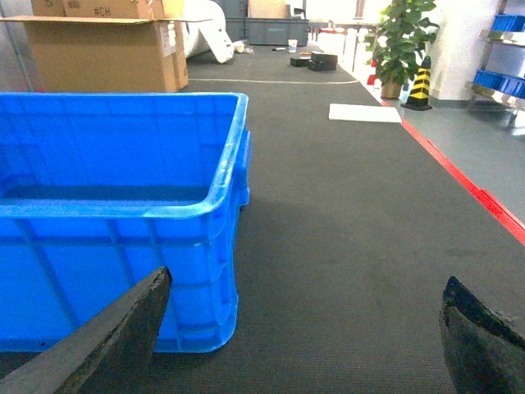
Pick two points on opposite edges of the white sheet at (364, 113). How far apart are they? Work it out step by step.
True span ≈ 21.5 cm
Opposite edges: (329, 111), (398, 115)
Span in the image = √((398 − 329)² + (115 − 111)²) = 69 px
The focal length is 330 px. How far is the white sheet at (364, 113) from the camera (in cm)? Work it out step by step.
Distance = focal length × true span / span in the image = 330 × 21.5 / 69 = 102.8 cm
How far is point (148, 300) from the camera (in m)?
0.087
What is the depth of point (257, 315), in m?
0.359
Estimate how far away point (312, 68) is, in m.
1.707
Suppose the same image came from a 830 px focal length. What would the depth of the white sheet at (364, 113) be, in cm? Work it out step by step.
Distance = focal length × true span / span in the image = 830 × 21.5 / 69 = 258.6 cm
